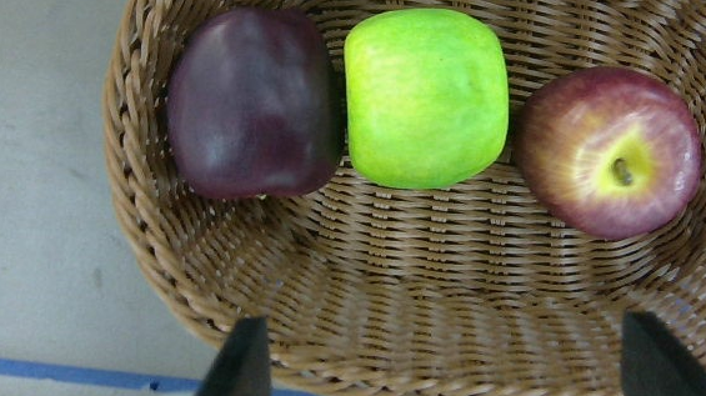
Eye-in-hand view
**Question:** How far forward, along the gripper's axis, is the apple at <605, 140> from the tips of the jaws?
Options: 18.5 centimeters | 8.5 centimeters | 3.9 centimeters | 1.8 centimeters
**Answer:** 8.5 centimeters

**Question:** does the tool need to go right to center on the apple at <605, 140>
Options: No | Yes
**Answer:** Yes

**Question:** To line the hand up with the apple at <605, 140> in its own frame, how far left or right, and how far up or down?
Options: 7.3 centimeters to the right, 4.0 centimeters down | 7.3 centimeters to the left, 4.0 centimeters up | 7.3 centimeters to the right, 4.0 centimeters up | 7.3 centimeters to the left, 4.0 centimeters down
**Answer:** 7.3 centimeters to the right, 4.0 centimeters up

